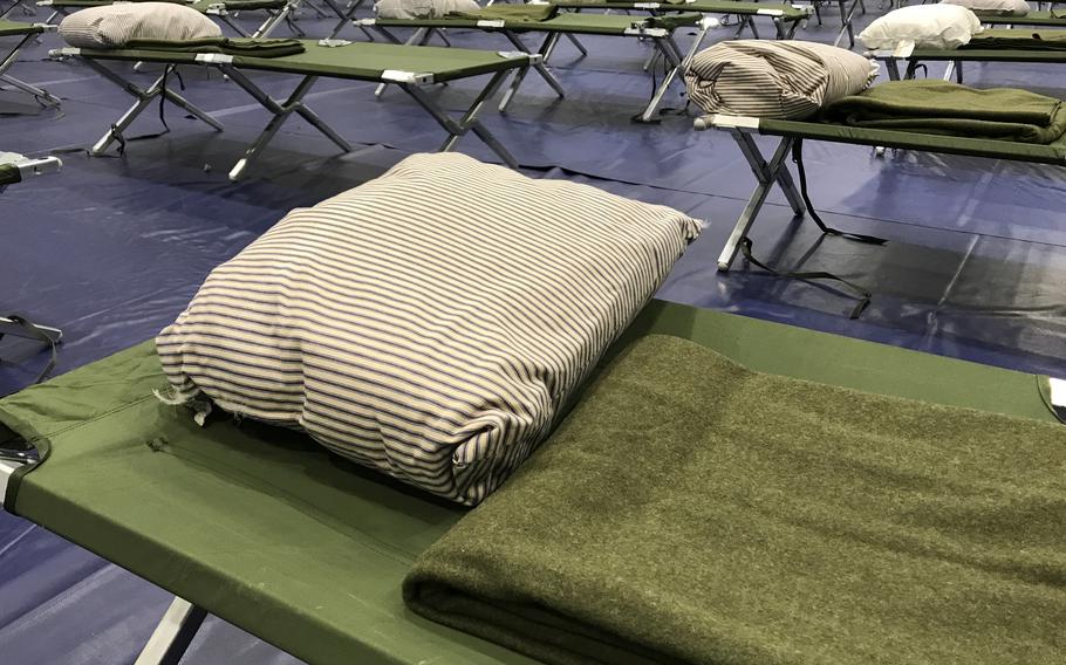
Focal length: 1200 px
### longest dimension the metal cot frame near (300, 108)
Somewhere around 1.78m.

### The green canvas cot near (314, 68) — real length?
I'd put the green canvas cot near (314, 68) at 1.69m.

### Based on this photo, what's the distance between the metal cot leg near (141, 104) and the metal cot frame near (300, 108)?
My estimate is 0.82m.

